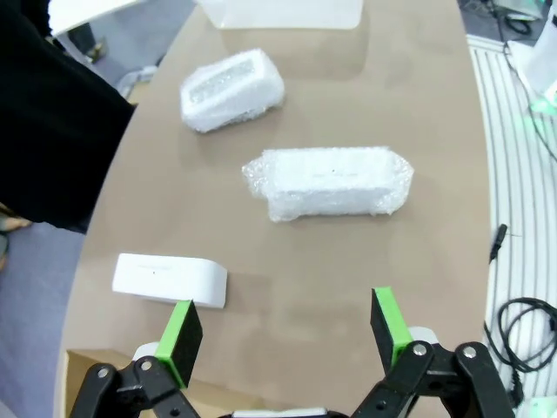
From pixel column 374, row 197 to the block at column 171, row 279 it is 24 cm.
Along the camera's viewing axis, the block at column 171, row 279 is 33 cm out.
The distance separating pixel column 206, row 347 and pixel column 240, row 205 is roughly 19 cm.
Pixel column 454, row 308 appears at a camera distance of 33 cm.
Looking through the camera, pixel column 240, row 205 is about 42 cm away.
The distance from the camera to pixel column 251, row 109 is 44 cm.
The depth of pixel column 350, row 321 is 35 cm.
